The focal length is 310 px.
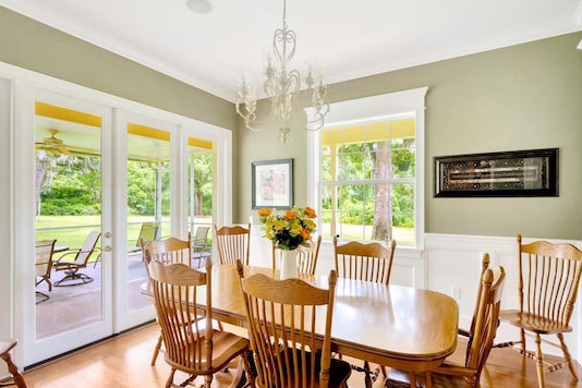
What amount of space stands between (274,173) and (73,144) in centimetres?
219

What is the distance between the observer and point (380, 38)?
9.57ft

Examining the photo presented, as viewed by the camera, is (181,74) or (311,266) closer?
(311,266)

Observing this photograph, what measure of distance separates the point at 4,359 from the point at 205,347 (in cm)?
142

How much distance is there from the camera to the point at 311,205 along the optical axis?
3.91 meters

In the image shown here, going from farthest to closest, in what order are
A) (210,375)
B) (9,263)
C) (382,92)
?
(382,92)
(9,263)
(210,375)

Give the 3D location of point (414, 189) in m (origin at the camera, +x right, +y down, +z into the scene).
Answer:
(1.35, -0.05, 3.30)

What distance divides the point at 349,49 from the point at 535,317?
9.49 ft

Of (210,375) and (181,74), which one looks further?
(181,74)

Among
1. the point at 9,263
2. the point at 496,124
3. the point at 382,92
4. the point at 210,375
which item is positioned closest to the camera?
the point at 210,375

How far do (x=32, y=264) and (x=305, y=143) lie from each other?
2.94 metres

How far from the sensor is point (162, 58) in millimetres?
3394

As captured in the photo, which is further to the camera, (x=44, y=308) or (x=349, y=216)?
(x=349, y=216)

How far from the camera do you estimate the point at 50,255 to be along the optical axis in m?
2.72

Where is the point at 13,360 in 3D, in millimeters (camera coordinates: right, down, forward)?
(-2134, 1288, 2425)

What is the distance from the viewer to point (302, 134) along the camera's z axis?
3.99 m

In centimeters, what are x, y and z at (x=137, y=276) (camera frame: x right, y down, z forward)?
(-166, 91, 341)

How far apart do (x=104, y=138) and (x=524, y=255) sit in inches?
161

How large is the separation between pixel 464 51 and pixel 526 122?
0.90m

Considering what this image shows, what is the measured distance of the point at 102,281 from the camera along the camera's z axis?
10.0 feet

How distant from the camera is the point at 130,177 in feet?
10.8

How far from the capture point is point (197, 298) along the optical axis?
201 centimetres

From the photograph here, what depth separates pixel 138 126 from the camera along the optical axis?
11.1 ft
